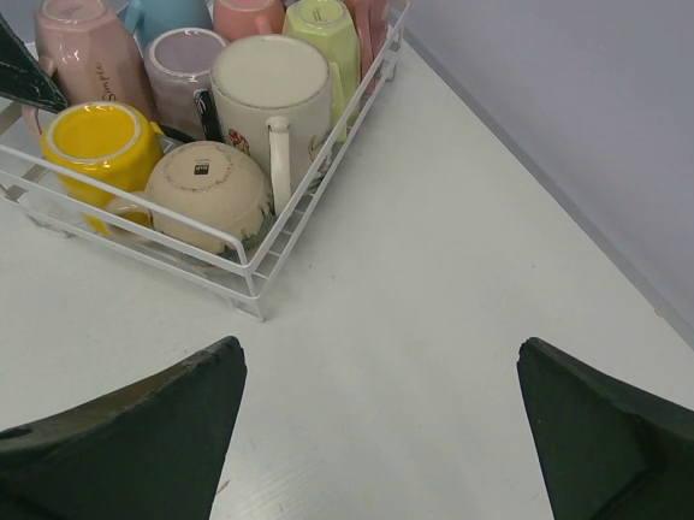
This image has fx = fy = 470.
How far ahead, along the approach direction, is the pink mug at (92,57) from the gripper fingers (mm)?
Approximately 311 millimetres.

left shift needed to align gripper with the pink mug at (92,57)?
Yes.

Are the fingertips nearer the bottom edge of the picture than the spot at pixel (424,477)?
No.

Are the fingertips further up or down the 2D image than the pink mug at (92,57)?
Down.

